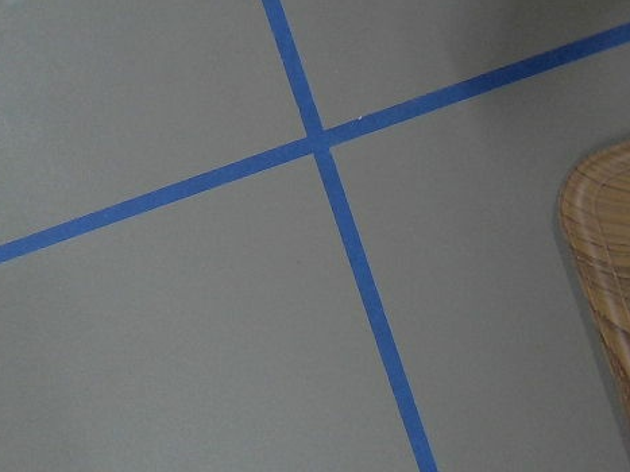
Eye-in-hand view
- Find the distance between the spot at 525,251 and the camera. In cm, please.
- Roughly 34.6 centimetres.
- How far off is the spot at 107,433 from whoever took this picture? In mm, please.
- I'd say 366 millimetres.
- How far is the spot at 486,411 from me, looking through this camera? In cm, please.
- About 34.9 centimetres.
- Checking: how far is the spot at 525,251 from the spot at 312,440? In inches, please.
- About 6.3 inches.
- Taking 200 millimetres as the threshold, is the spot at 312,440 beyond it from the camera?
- yes
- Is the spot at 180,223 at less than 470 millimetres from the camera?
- yes
